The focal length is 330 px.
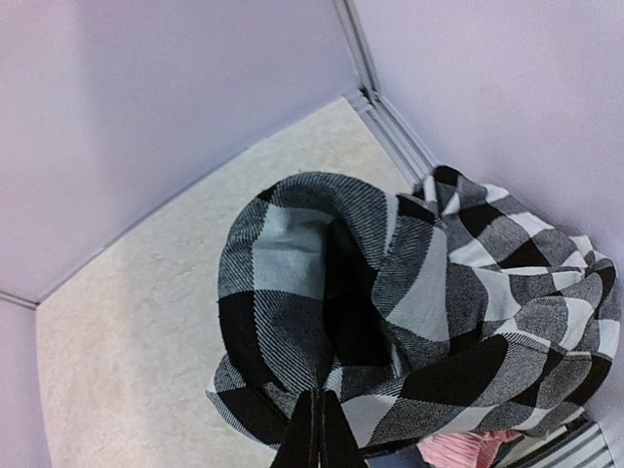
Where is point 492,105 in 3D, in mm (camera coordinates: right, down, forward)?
(181, -128, 286)

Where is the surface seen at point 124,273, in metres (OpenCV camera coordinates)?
(-0.438, 0.095, 0.682)

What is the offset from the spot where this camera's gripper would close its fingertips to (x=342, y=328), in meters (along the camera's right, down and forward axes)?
(0.009, -0.019, 0.022)

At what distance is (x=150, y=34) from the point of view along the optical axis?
1.379 ft

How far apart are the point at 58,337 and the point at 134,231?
0.400 metres

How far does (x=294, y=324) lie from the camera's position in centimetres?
10.4

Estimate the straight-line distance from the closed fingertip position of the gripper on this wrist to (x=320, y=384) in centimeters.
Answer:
0.8

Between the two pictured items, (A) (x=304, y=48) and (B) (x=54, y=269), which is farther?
(B) (x=54, y=269)

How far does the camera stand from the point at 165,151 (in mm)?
621

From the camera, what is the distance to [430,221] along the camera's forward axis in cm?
11.0

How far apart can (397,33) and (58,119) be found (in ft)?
1.917

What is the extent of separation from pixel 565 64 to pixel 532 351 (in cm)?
18.6

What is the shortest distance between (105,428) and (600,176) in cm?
89.3

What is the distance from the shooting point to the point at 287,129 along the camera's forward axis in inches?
26.27

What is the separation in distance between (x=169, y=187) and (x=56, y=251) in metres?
0.384

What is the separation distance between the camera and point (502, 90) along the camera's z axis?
254 mm

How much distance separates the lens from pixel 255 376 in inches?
4.08

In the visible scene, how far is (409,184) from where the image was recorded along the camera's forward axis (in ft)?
1.719

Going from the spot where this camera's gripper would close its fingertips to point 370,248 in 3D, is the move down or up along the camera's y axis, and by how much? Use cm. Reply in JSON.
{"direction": "up", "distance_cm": 4.7}

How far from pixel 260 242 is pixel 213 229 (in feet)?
1.807

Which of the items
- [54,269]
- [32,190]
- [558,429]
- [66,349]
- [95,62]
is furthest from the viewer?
[54,269]

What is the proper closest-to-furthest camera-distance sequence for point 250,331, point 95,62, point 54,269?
point 250,331 < point 95,62 < point 54,269

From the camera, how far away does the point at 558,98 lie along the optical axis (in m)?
0.187

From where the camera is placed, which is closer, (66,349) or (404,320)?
(404,320)

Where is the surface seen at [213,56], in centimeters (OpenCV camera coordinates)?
(-17.2, -30.2, 49.8)

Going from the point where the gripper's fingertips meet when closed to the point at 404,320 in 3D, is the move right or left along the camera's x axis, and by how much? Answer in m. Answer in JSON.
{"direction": "right", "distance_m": 0.030}

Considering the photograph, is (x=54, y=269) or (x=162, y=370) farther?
(x=54, y=269)
